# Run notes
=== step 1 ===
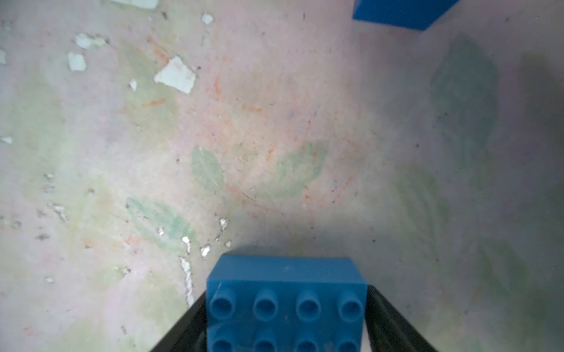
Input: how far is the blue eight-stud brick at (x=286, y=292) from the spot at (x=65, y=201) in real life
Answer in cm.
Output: 10.7 centimetres
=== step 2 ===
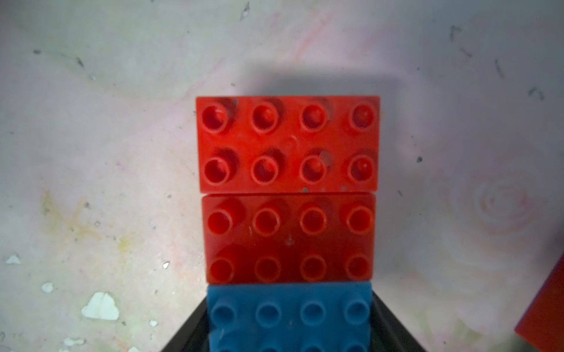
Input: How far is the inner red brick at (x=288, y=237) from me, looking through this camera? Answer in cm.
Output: 7.2 centimetres
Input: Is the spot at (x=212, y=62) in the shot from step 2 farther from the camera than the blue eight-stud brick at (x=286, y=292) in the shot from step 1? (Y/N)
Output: Y
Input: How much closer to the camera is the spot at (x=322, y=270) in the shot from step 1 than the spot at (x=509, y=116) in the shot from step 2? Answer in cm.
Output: 2.0 centimetres
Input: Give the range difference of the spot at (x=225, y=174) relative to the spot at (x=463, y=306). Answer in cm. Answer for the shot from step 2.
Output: -4.8 centimetres
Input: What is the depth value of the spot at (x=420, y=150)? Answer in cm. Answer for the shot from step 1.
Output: 9.1 centimetres
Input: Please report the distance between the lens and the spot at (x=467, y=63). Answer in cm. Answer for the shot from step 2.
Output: 10.2 centimetres
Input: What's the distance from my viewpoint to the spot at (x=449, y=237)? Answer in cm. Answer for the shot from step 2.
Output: 11.2 centimetres
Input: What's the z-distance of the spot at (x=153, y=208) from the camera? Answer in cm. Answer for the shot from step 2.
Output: 10.8 centimetres
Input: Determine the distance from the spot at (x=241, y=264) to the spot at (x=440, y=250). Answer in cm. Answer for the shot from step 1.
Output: 9.6 centimetres
